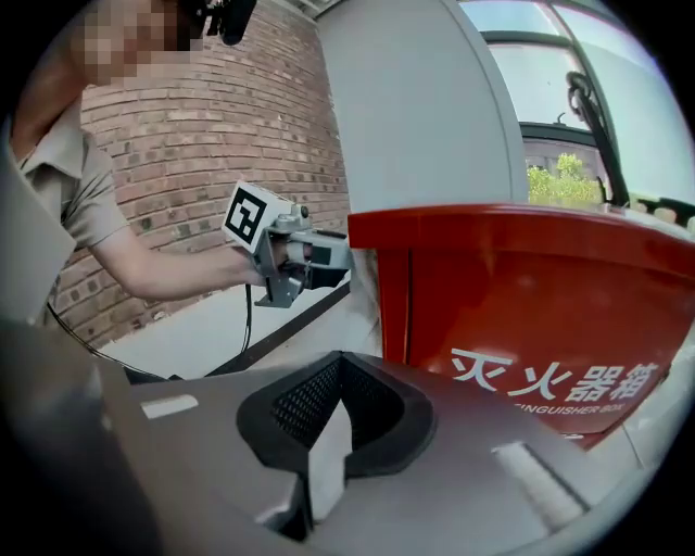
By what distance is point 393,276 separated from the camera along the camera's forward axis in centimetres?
12.0

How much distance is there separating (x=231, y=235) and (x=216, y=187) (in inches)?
22.71

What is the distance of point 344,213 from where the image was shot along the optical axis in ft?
3.846

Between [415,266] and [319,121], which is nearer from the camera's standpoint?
[415,266]

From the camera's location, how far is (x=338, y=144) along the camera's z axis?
1036 millimetres

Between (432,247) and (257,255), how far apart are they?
6.68 inches

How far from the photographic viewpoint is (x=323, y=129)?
898 mm

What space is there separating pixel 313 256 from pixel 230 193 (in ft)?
2.142

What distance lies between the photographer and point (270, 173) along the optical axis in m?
0.683

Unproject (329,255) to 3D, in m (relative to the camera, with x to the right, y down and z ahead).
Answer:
(-0.016, -0.017, 0.171)

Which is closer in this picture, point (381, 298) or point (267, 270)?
point (381, 298)

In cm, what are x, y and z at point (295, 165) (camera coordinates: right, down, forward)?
(-26.7, -58.5, 78.9)

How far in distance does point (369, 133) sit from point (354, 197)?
0.470 meters

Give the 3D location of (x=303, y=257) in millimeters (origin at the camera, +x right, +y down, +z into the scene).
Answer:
(-47, -16, 182)

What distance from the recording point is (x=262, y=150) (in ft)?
2.049

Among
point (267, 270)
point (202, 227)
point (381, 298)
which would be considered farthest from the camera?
point (202, 227)

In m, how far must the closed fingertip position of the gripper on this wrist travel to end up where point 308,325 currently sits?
0.820

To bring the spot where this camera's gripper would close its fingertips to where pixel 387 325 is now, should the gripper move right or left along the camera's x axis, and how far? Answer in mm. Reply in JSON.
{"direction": "right", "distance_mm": 44}

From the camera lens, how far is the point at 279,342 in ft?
2.399

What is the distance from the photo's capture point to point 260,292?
2.289 feet

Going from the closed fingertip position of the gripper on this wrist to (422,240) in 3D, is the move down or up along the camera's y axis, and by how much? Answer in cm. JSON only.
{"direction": "up", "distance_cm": 7.2}

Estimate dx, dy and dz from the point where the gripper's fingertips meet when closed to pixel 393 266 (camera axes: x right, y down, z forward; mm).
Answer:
(43, -57, 11)

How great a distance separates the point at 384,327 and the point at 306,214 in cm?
18.0

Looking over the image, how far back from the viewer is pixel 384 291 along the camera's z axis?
0.423ft

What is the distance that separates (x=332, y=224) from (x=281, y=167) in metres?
0.475

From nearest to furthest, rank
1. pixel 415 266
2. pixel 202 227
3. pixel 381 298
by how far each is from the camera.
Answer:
pixel 415 266 → pixel 381 298 → pixel 202 227

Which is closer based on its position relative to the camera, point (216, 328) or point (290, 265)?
point (290, 265)
